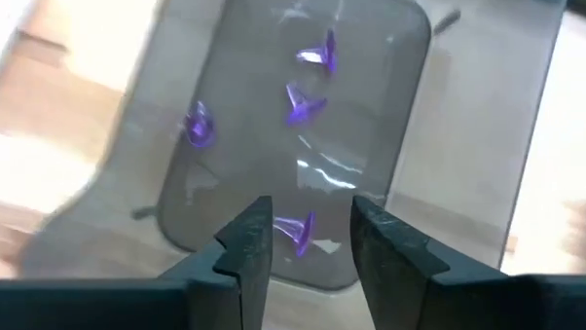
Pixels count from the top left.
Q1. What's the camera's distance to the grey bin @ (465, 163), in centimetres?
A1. 17.7

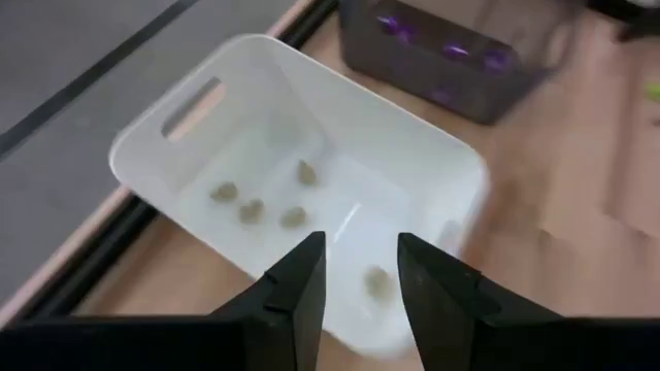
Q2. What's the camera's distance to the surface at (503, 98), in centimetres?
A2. 28.5

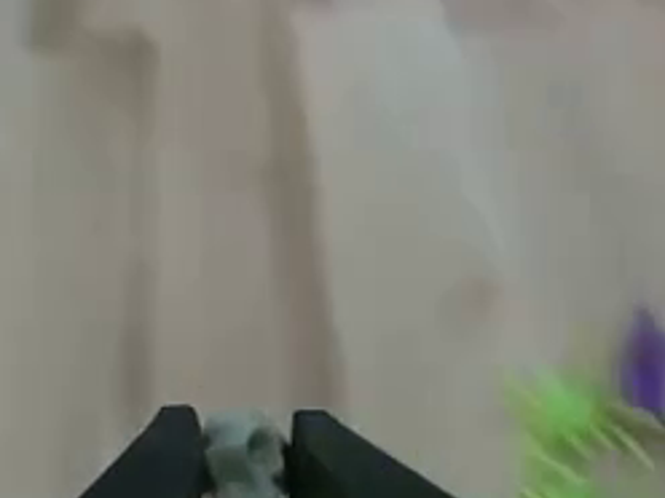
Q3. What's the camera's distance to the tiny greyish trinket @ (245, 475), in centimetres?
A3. 10.7

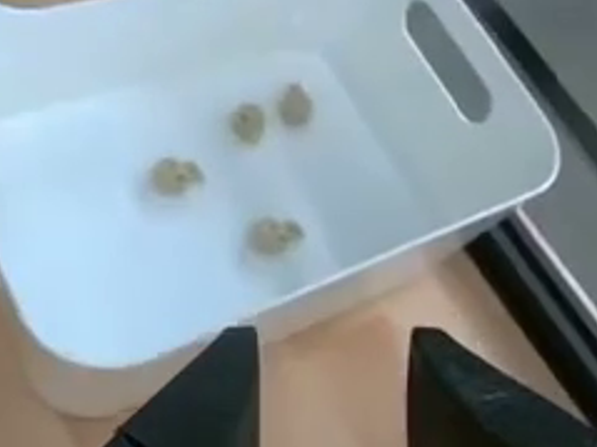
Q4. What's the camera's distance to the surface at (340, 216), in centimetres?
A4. 33.8

